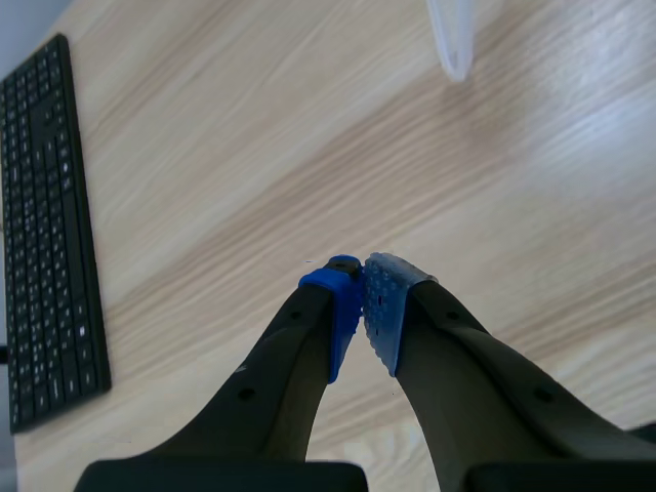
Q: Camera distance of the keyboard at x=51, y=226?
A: about 15 in
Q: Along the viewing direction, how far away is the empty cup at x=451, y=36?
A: about 9 in
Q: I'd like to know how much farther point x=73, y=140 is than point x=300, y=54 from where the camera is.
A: about 5 in
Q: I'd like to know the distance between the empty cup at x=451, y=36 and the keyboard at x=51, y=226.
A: about 15 in
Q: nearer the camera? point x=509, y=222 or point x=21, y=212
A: point x=509, y=222
